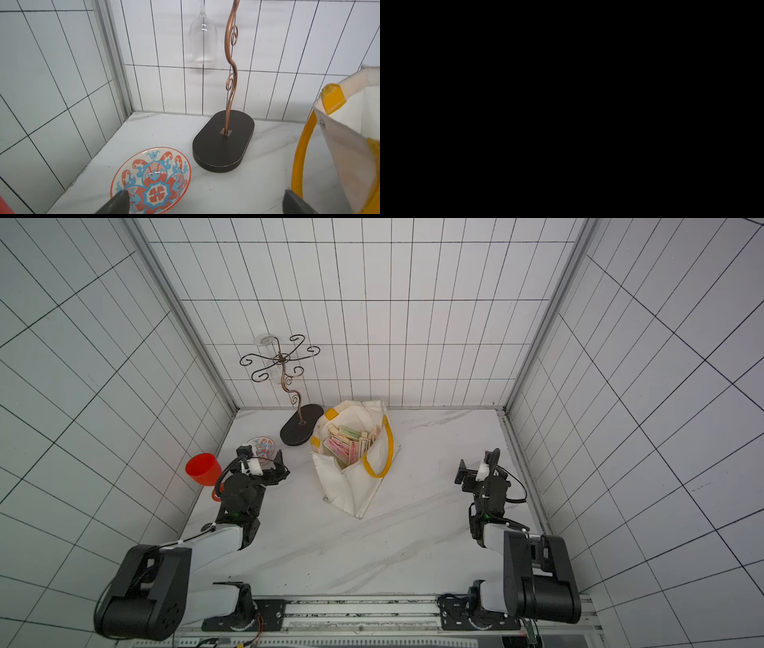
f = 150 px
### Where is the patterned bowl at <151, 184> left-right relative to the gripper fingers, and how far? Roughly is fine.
4 inches to the left

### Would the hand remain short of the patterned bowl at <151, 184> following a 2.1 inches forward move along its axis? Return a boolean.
true

